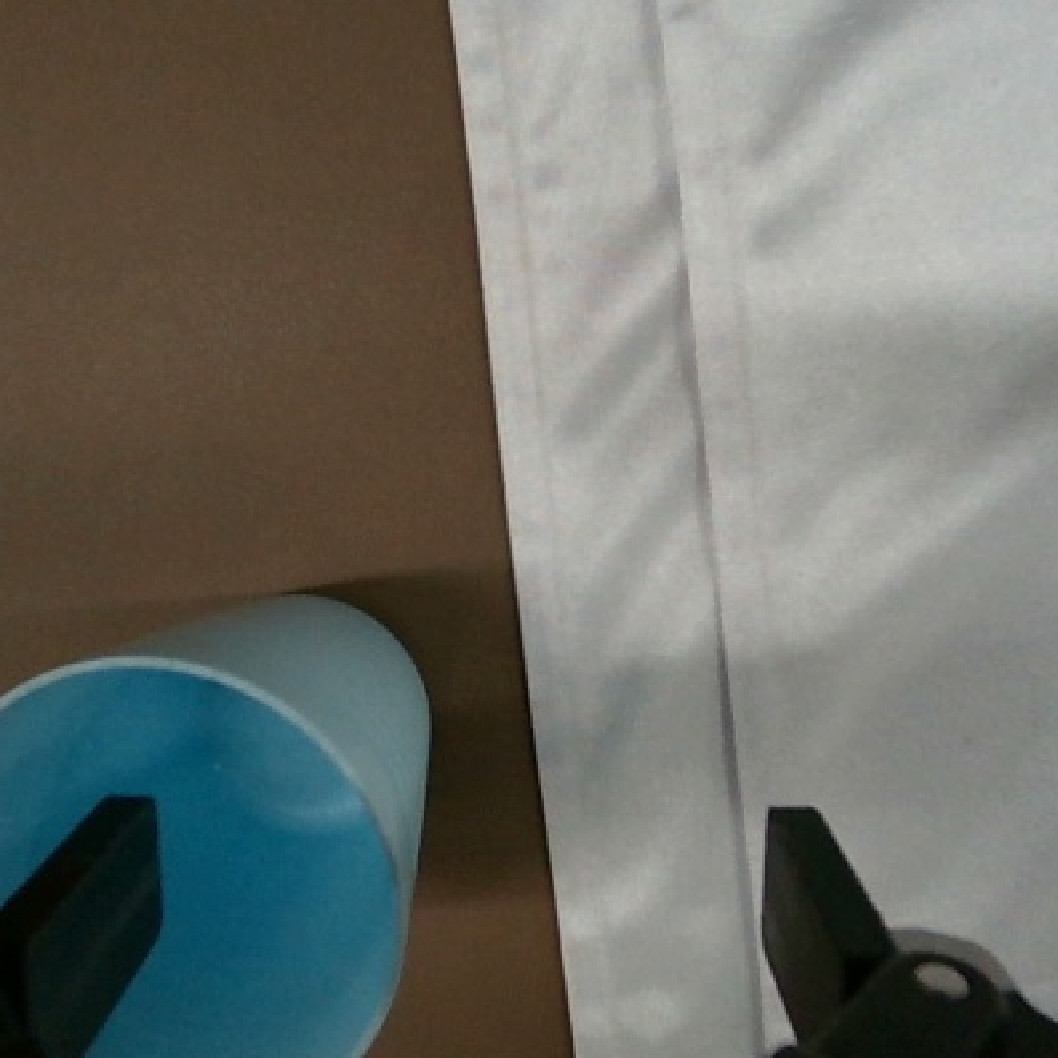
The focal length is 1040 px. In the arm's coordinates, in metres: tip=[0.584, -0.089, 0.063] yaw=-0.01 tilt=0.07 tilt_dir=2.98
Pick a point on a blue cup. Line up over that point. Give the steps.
Blue cup: pixel (267, 936)
Where the gripper would land: (502, 716)
Error right in the image ~ -0.044 m
Error up in the image ~ -0.032 m
Image right, in the arm's axes = (cos(yaw), sin(yaw)) = (cos(-0.01), sin(-0.01)) = (1.000, -0.010)
Image up, in the arm's axes = (-sin(yaw), cos(yaw)) = (0.010, 1.000)
Move = error right * image right + error up * image up = -0.044 * (1.000, -0.010) + (-0.032) * (0.010, 1.000) = (-0.044, -0.032) m
New position = tip + move = (0.584, -0.089) + (-0.044, -0.032) = (0.540, -0.121) m
Distance to move = sqrt((-0.044)**2 + (-0.032)**2) = 0.054 m
Lined up already (within 0.02 m)? 0.054 >= 0.02, so no
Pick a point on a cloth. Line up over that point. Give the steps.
Cloth: pixel (926, 155)
Where the gripper would land: (502, 716)
Error right in the image ~ 0.090 m
Error up in the image ~ 0.119 m
Image right, in the arm's axes = (cos(yaw), sin(yaw)) = (cos(-0.01), sin(-0.01)) = (1.000, -0.010)
Image up, in the arm's axes = (-sin(yaw), cos(yaw)) = (0.010, 1.000)
Move = error right * image right + error up * image up = 0.090 * (1.000, -0.010) + 0.119 * (0.010, 1.000) = (0.091, 0.118) m
New position = tip + move = (0.584, -0.089) + (0.091, 0.118) = (0.675, 0.029) m
Distance to move = sqrt(0.091**2 + 0.118**2) = 0.149 m
Lined up already (within 0.02 m)? 0.149 >= 0.02, so no
